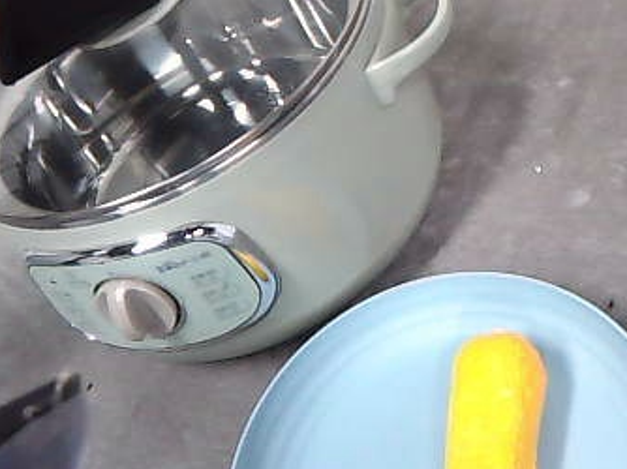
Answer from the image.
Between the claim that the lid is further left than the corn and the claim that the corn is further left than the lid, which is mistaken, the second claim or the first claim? the second claim
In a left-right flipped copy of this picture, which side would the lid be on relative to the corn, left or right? right
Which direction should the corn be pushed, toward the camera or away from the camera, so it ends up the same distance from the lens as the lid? away from the camera
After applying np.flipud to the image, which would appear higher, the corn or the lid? the corn
